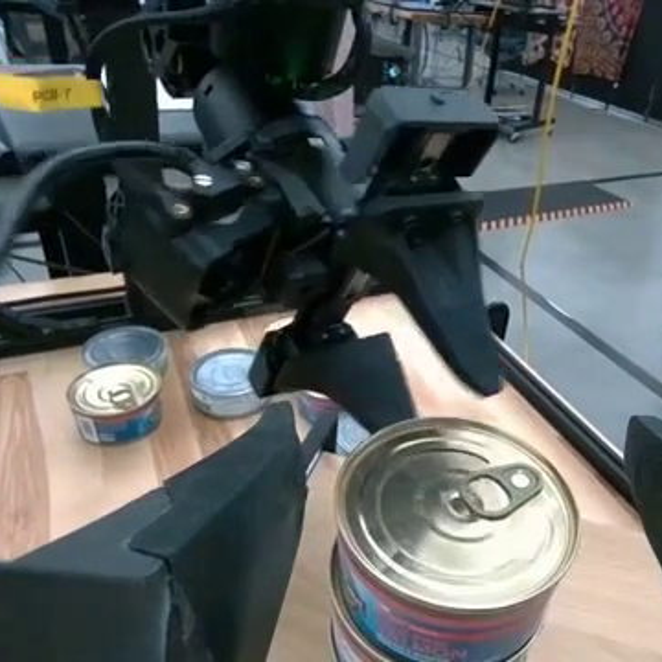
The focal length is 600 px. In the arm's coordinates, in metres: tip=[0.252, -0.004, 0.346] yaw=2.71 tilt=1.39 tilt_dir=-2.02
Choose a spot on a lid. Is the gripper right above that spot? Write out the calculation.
Lid: pixel (456, 515)
Where the gripper would land: below the picture
Error right in the picture: about 0.006 m
Error up in the picture: about 0.048 m
Picture right, in the arm's axes = (cos(yaw), sin(yaw)) = (cos(2.71), sin(2.71)) = (-0.908, 0.418)
Picture up, in the arm's axes = (-sin(yaw), cos(yaw)) = (-0.418, -0.908)
Move = error right * picture right + error up * picture up = 0.006 * (-0.908, 0.418) + 0.048 * (-0.418, -0.908) = (-0.026, -0.041) m
Target = tip + move = (0.252, -0.004) + (-0.026, -0.041) = (0.226, -0.045) m
Distance to move = sqrt((-0.026)^2 + (-0.041)^2) = 0.049 m
Lined up (within 0.02 m)? 0.049 >= 0.02, so no
